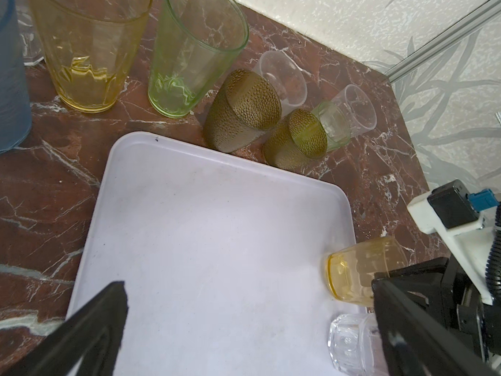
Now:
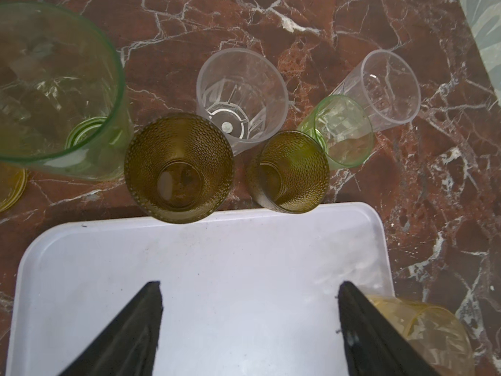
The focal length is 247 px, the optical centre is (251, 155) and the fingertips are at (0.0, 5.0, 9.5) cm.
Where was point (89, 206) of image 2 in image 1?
[157, 130]
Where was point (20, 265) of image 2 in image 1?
[110, 152]
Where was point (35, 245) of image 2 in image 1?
[121, 141]
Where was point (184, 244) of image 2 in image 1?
[220, 177]
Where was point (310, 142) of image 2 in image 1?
[317, 122]
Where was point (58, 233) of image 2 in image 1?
[136, 139]
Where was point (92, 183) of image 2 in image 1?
[161, 116]
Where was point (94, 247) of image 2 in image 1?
[158, 158]
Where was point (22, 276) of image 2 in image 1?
[110, 161]
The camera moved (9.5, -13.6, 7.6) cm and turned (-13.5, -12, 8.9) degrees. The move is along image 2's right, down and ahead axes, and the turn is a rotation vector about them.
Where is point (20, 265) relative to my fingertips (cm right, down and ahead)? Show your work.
In image 1: (110, 152)
Lens distortion: small
Without the rotation = (110, 152) rotated by (13.5, 12, -8.9) degrees = (167, 112)
Shift in y = 112 − 265 = -153 px
Pixels from centre = 112 − 155 = -43 px
Depth = (focal length × move down − pixels from centre × move ahead) / shift = (247 × (-13.6) − (-43) × 7.6) / (-153) = (-3359.2 − (-326.8)) / (-153) = -3032.4 / (-153) = 19.8 cm
Right of the camera ≈ -18.6 cm
Down from the camera ≈ 8.3 cm
Offset = (right, down, depth) − fingertips = (-18.6, 8.3, 19.8) − (0.0, 5.0, 9.5) = (-18.6, 3.3, 10.3) cm
Between the fingers? no
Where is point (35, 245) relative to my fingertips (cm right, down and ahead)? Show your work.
In image 1: (121, 141)
Lens distortion: small
Without the rotation = (121, 141) rotated by (13.5, 12, -8.9) degrees = (173, 100)
Shift in y = 100 − 245 = -145 px
Pixels from centre = 100 − 155 = -55 px
Depth = (focal length × move down − pixels from centre × move ahead) / shift = (247 × (-13.6) − (-55) × 7.6) / (-145) = (-3359.2 − (-418)) / (-145) = -2941.2 / (-145) = 20.3 cm
Right of the camera ≈ -17.9 cm
Down from the camera ≈ 6.9 cm
Offset = (right, down, depth) − fingertips = (-17.9, 6.9, 20.3) − (0.0, 5.0, 9.5) = (-17.9, 1.9, 10.8) cm
Between the fingers? no
